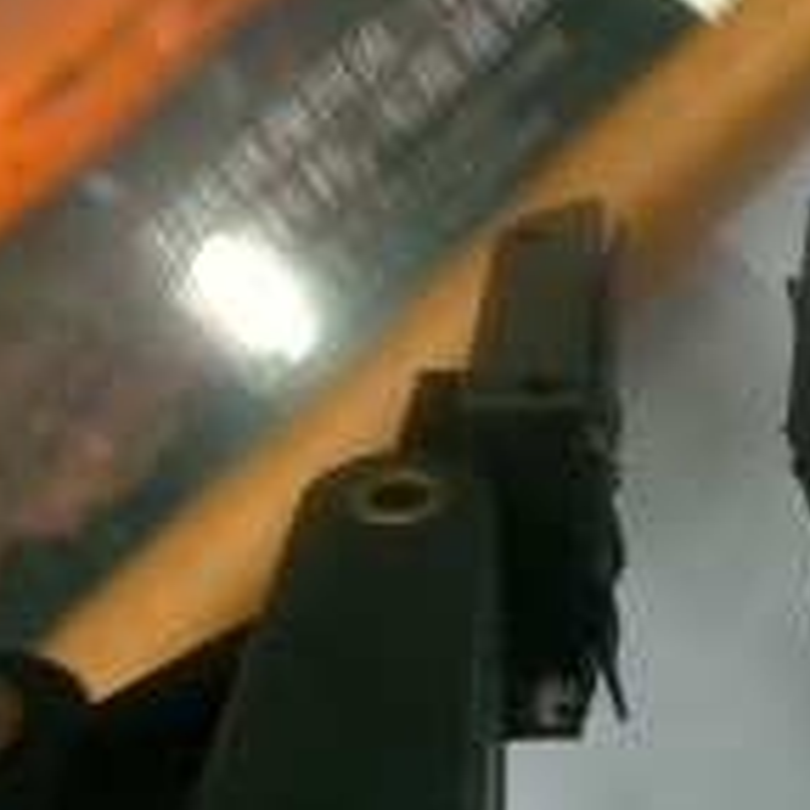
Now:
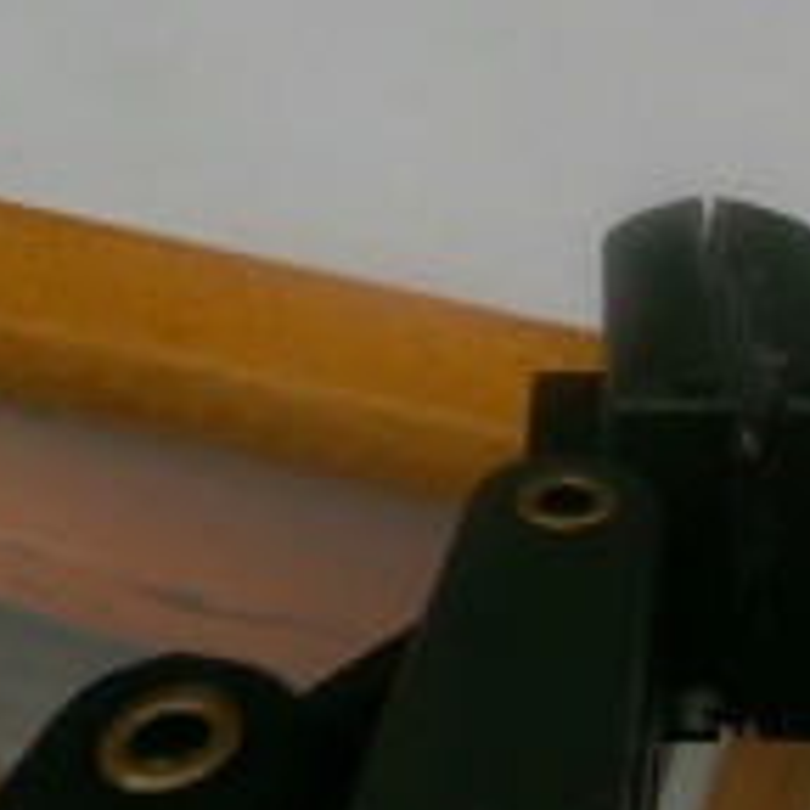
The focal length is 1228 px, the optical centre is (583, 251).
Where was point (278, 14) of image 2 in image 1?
out of view
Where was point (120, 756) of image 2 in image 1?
on the gripper
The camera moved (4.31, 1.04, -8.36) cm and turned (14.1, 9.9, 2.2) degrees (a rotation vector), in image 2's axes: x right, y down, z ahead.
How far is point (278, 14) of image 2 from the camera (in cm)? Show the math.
Same point in image 1: out of view, so can't triangulate
Estimated depth: about 38.5 cm
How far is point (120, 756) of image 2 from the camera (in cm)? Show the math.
Same point in image 1: it moves with the camera, so can't triangulate
Estimated depth: about 5.6 cm
